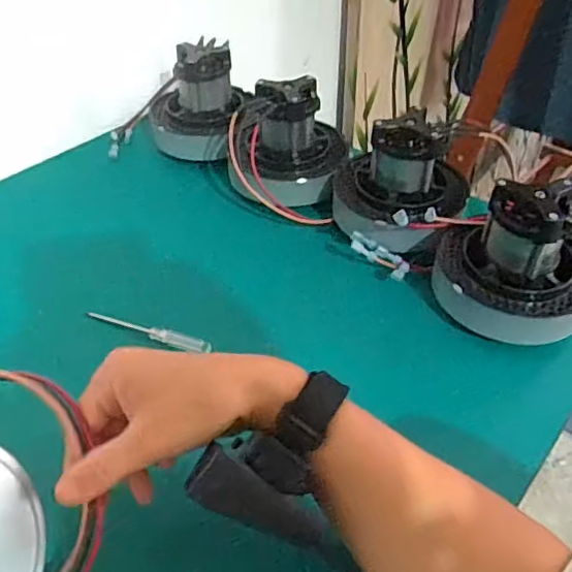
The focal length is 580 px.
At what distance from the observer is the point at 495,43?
96.3cm

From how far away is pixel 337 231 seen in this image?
1.882 feet

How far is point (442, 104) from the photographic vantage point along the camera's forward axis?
1.24 meters

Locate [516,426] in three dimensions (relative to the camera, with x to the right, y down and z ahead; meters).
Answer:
(0.175, 0.107, 0.443)

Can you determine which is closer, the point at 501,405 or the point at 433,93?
the point at 501,405

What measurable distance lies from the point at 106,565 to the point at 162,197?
406 mm

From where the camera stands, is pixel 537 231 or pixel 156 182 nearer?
pixel 537 231

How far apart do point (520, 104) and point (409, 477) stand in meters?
0.99

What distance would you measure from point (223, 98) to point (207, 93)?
0.064 feet

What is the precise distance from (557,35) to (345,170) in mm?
623

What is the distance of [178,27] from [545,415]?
629 mm

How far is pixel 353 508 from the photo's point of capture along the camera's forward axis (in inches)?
12.03

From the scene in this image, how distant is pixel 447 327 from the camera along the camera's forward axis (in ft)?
1.62

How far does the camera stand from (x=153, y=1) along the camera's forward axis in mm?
713

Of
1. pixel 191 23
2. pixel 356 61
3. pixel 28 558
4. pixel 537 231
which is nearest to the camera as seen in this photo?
pixel 28 558

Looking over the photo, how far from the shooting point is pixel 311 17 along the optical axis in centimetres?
96.5

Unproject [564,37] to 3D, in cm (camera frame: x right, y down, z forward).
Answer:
(45.4, -40.5, 95.2)

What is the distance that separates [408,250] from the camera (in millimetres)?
540

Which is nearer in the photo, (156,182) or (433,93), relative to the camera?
(156,182)

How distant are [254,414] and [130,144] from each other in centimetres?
48.9

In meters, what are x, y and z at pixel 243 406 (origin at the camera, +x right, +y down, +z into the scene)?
(-0.023, 0.064, 0.309)

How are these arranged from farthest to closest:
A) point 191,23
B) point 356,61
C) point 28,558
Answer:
point 356,61 > point 191,23 > point 28,558

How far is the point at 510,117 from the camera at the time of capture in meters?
1.14
